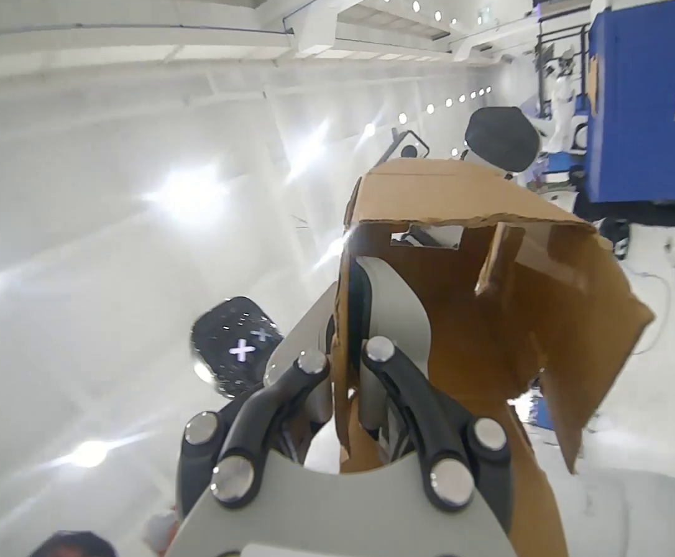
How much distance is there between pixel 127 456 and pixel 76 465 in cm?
48.0

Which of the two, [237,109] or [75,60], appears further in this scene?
[237,109]

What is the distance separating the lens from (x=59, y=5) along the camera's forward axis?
8.262 feet

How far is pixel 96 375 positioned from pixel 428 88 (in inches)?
304.20

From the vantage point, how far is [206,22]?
3.497 meters

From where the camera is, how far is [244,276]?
13.089 feet

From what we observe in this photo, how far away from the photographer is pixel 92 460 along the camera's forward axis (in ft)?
9.582

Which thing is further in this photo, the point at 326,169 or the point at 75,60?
the point at 326,169

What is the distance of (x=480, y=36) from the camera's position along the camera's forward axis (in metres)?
5.742

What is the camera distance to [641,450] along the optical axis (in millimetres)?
2285

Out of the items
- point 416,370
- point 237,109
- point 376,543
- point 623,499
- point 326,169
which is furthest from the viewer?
point 326,169

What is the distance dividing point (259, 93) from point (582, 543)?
4.989 metres

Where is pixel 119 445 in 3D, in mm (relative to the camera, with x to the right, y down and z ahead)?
(-2347, 1806, 3082)

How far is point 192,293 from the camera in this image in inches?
141.69

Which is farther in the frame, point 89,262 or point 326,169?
point 326,169

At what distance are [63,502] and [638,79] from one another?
16.526 feet

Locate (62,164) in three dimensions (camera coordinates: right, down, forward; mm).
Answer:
(-2776, -1160, 2815)

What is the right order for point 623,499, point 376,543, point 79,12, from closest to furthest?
point 376,543
point 623,499
point 79,12

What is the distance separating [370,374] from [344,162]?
17.424 feet

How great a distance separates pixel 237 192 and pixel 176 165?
2.577 feet

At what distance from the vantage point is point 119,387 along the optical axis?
10.201 feet

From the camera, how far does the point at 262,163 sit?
4.127 meters

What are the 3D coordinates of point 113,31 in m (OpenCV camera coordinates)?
(-2.220, -2.454, 2.684)
